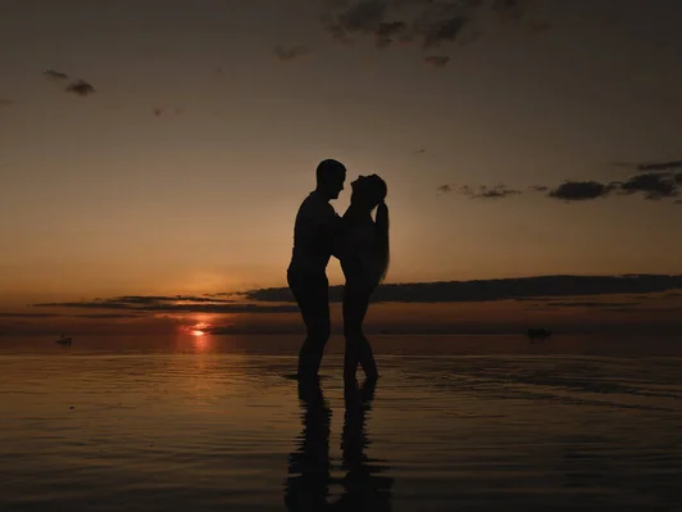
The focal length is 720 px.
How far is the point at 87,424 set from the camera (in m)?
6.42

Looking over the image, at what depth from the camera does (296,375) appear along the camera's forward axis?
38.3 ft

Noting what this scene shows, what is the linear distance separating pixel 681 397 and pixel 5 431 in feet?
24.4

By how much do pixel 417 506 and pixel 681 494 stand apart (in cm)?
138

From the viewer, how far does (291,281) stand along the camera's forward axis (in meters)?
10.3

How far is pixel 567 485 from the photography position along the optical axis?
3903 mm

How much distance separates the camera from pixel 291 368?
14051 mm

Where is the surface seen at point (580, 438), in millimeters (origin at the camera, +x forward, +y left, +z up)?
(5542, -1835, -1397)

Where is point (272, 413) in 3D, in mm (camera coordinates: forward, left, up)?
(7076, 673, -1548)

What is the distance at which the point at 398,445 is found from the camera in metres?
5.15

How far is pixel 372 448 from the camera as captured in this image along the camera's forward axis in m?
5.00

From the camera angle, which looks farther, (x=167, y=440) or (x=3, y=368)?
(x=3, y=368)

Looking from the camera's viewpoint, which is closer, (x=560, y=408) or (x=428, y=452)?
(x=428, y=452)

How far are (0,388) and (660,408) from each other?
8573 mm

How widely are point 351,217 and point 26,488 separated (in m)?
6.88

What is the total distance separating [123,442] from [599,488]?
133 inches

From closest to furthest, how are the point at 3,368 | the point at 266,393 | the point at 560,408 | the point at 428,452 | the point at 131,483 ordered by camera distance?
the point at 131,483 → the point at 428,452 → the point at 560,408 → the point at 266,393 → the point at 3,368

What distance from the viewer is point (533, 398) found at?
28.0 feet

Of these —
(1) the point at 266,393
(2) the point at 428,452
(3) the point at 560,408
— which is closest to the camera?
(2) the point at 428,452

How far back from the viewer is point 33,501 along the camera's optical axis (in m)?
3.63

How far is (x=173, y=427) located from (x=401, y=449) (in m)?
2.21

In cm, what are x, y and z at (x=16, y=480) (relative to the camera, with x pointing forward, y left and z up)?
(410, 185, -128)

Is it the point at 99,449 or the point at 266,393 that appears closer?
the point at 99,449
